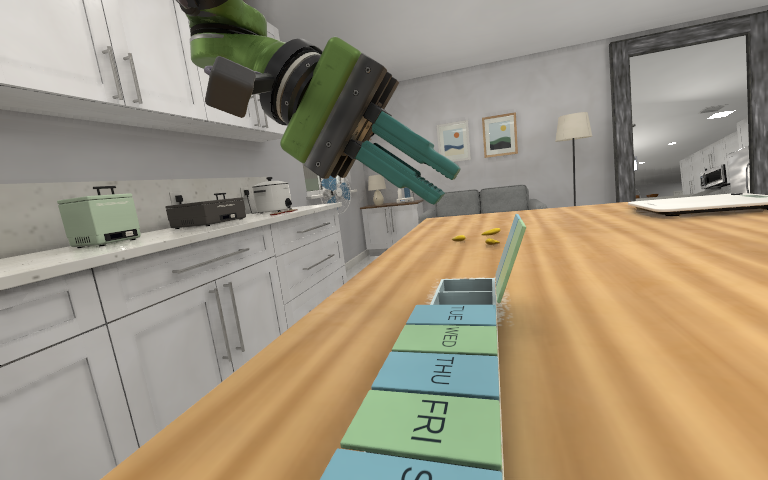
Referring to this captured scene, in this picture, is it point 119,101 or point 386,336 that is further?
point 119,101

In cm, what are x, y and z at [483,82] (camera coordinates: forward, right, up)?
(443.2, 129.3, 204.6)

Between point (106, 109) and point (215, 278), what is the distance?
2.797 feet

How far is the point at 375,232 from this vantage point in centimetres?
480.9

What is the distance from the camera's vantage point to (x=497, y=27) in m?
3.32

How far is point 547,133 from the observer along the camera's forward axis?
170.75 inches

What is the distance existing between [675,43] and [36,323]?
5.56 m

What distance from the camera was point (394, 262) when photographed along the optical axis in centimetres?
55.7

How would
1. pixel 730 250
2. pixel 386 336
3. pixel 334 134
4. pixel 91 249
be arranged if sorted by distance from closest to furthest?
pixel 334 134 < pixel 386 336 < pixel 730 250 < pixel 91 249

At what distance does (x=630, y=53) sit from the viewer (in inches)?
152.96

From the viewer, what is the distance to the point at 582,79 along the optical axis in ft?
13.53

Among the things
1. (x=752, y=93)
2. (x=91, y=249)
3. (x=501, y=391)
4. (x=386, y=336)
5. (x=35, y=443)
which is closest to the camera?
(x=501, y=391)

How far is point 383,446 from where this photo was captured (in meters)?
0.13

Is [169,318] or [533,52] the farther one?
[533,52]

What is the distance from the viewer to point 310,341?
0.986ft

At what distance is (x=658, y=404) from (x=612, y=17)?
177.11 inches

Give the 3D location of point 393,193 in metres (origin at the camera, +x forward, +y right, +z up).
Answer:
(5.052, 0.141, 0.689)

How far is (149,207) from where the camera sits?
6.052 feet

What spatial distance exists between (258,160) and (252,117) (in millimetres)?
581

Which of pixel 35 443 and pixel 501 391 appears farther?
pixel 35 443

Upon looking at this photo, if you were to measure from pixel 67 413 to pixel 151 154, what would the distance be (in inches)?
54.59

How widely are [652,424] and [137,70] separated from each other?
1.99 meters

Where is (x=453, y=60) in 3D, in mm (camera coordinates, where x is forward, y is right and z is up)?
(4127, 841, 2172)
